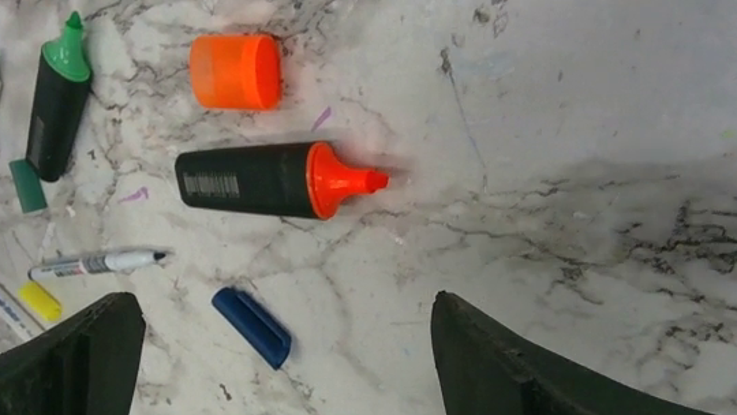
Is the white pen seen at column 107, row 262 positioned less than 10 centimeters from the arm's fingertips?
No.
Does the end effector have to travel left to line up with the orange cap seen at column 235, row 64?
Yes.
Distance the end effector must still advance to draw level with the orange cap seen at column 235, row 64? Answer in centimetres. Roughly is fine.
9 centimeters.
